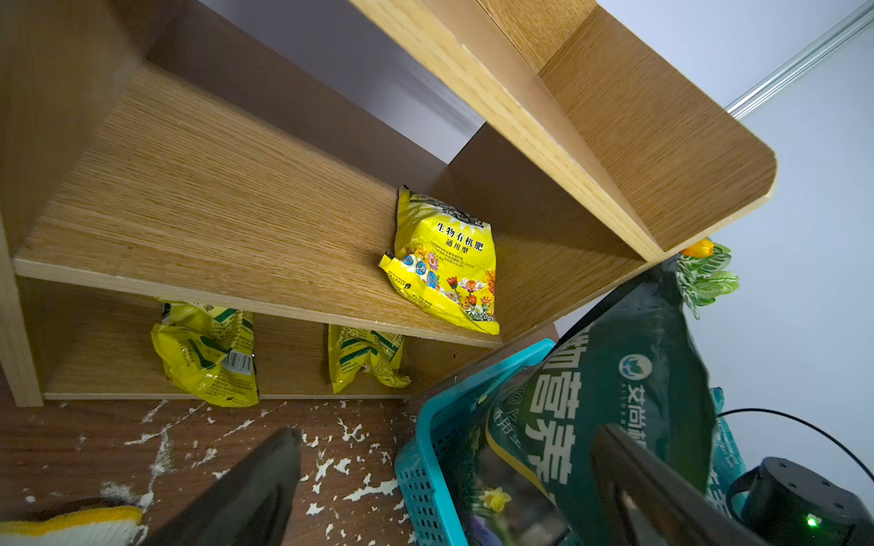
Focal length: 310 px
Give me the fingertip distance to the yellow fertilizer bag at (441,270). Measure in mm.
158 millimeters
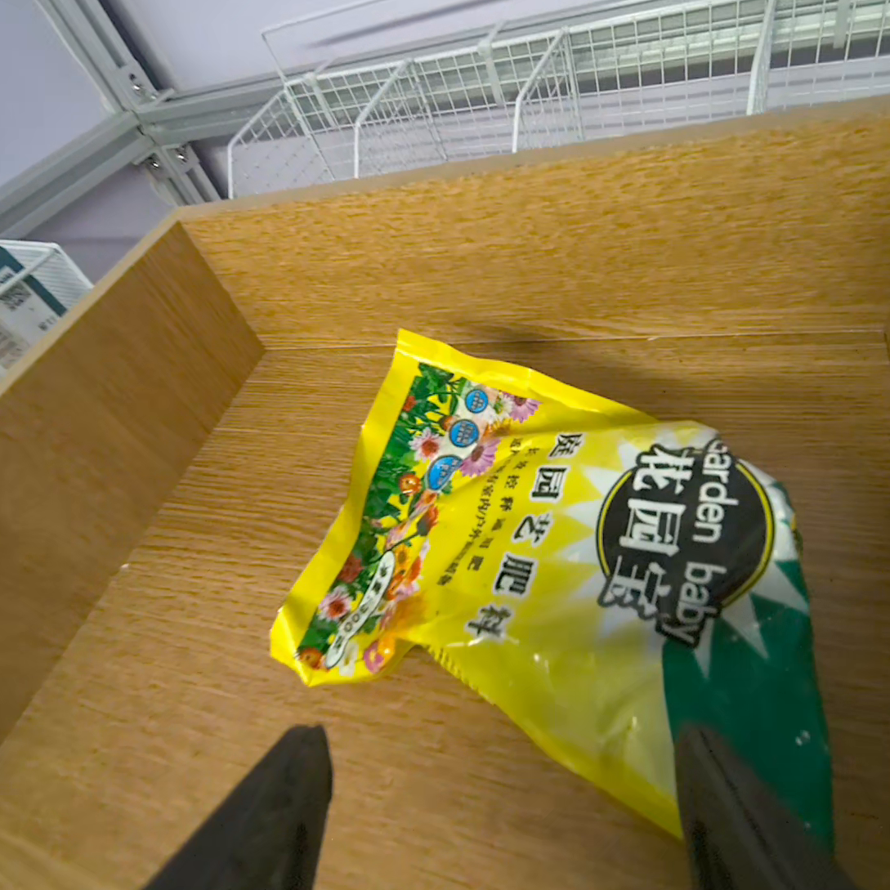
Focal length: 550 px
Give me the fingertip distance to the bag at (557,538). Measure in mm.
55 millimeters
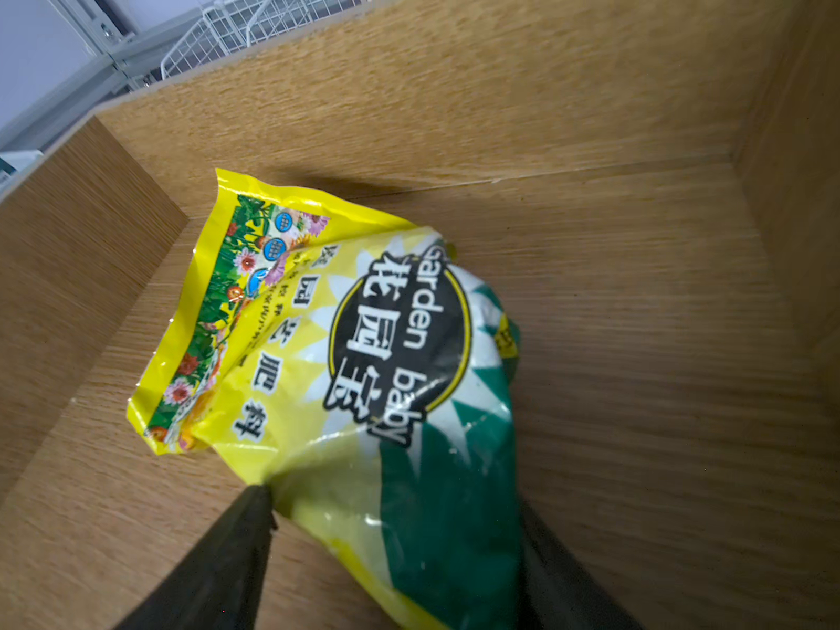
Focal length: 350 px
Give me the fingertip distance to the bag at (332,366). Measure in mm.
40 millimeters
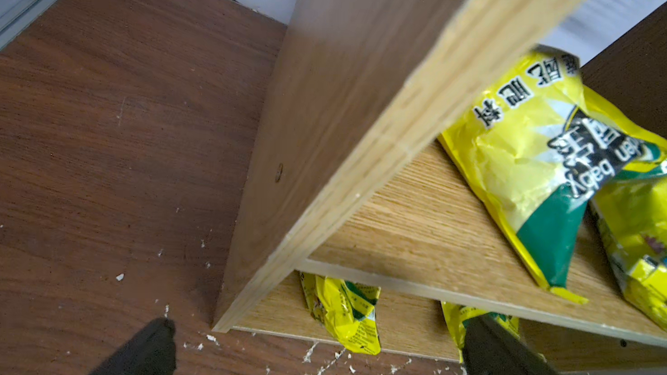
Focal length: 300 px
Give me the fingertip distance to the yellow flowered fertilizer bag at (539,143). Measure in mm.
115 millimeters
